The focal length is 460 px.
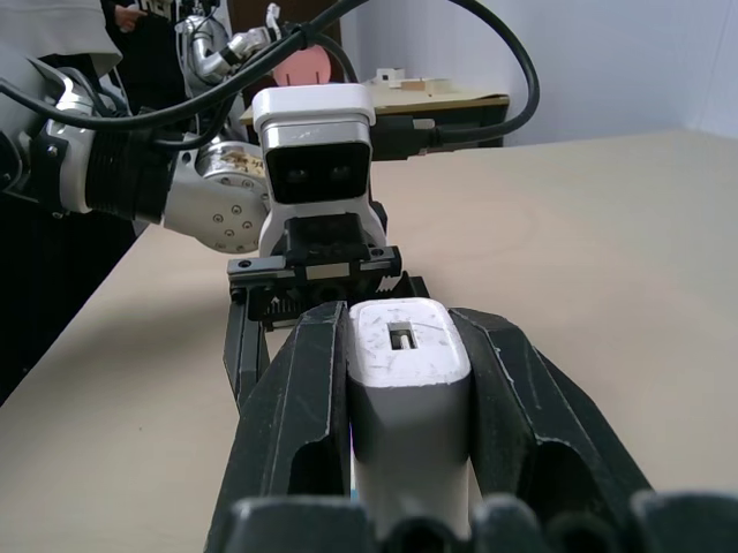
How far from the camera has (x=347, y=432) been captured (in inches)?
2.88

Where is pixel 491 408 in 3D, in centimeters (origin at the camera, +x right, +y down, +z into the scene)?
(2.0, 2.1, 7.0)

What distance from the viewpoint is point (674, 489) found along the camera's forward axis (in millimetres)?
172

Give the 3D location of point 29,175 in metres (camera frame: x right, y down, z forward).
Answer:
(-0.174, -0.052, 0.235)

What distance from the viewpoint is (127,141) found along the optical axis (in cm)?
24.4

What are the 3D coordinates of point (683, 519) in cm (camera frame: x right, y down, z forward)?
(3.4, 2.6, 4.8)

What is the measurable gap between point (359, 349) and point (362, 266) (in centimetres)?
11.6

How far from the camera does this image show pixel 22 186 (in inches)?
9.33

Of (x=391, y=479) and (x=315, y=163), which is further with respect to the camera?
(x=315, y=163)

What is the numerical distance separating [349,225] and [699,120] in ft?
2.516

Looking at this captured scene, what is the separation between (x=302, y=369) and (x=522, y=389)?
32 millimetres

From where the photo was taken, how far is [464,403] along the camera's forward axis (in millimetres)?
78

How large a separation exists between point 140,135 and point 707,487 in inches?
12.14

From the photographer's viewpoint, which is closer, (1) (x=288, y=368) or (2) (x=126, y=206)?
(1) (x=288, y=368)

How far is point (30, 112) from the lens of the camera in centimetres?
22.9

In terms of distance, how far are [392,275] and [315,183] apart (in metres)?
0.053

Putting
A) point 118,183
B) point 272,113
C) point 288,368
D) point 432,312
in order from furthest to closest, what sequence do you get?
point 118,183 → point 272,113 → point 432,312 → point 288,368

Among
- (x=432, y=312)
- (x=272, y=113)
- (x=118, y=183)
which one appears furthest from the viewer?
(x=118, y=183)

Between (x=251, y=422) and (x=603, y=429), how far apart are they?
4.8 cm

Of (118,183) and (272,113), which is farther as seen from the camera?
(118,183)

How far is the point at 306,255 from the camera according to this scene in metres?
0.193

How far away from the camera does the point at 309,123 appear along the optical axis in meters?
0.173

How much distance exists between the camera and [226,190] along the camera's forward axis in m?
0.263
